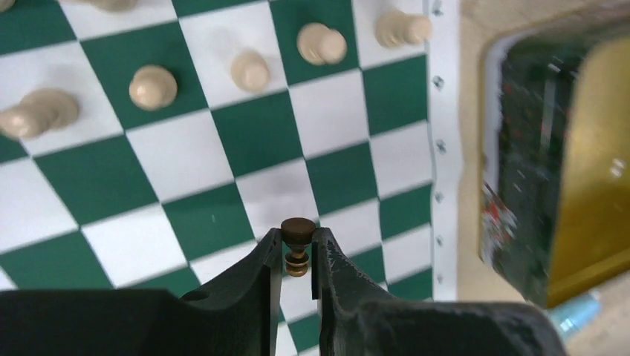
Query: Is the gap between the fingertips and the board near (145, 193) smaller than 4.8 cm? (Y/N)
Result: N
